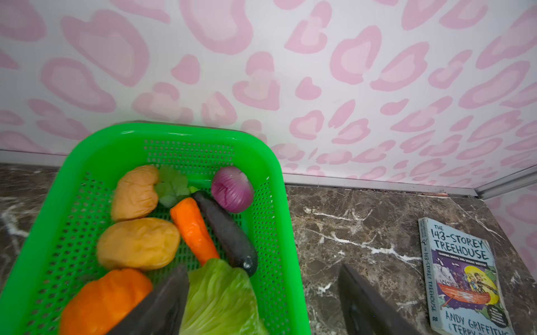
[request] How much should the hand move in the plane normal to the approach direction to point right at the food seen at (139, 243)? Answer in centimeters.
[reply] Left 14.6 centimeters, down 9.3 centimeters
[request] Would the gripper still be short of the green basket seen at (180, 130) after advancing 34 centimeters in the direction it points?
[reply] No
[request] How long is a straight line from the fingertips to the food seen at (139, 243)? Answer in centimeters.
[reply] 20.2 centimeters
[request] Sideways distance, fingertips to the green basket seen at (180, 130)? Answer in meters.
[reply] Left 0.117 meters
